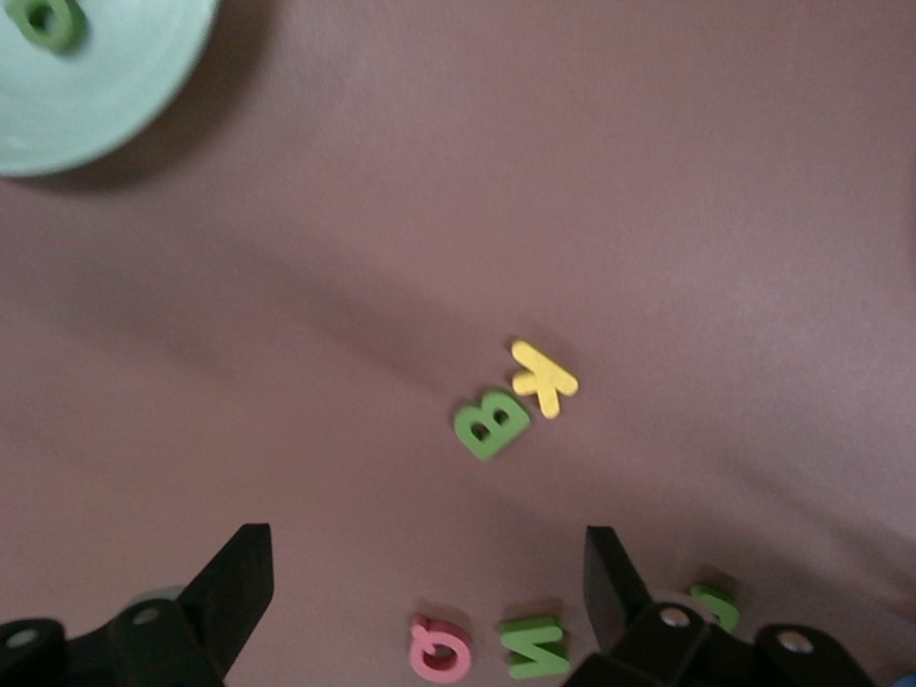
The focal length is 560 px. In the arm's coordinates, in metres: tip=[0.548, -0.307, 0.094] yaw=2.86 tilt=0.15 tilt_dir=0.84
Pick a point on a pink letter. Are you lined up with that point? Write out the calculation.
Pink letter: at (434, 636)
Where the gripper would land: (454, 433)
Error right in the image ≈ -0.013 m
Error up in the image ≈ -0.109 m
Image right, in the arm's axes = (cos(yaw), sin(yaw)) = (cos(2.86), sin(2.86)) = (-0.961, 0.278)
Image up, in the arm's axes = (-sin(yaw), cos(yaw)) = (-0.278, -0.961)
Move = error right × image right + error up × image up = -0.013 × (-0.961, 0.278) + (-0.109) × (-0.278, -0.961) = (0.043, 0.101) m
Goal = tip + move = (0.548, -0.307) + (0.043, 0.101) = (0.591, -0.206) m
Length of the move = √(0.043² + 0.101²) = 0.110 m
Lined up (within 0.02 m)? 0.110 ≥ 0.02, so no
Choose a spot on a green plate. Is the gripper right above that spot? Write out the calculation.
Green plate: at (72, 106)
Where the gripper would land: (454, 433)
Error right in the image ≈ -0.154 m
Error up in the image ≈ 0.149 m
Image right, in the arm's axes = (cos(yaw), sin(yaw)) = (cos(2.86), sin(2.86)) = (-0.961, 0.278)
Image up, in the arm's axes = (-sin(yaw), cos(yaw)) = (-0.278, -0.961)
Move = error right × image right + error up × image up = -0.154 × (-0.961, 0.278) + 0.149 × (-0.278, -0.961) = (0.107, -0.186) m
Goal = tip + move = (0.548, -0.307) + (0.107, -0.186) = (0.655, -0.493) m
Length of the move = √(0.107² + (-0.186)²) = 0.215 m
Lined up (within 0.02 m)? 0.215 ≥ 0.02, so no
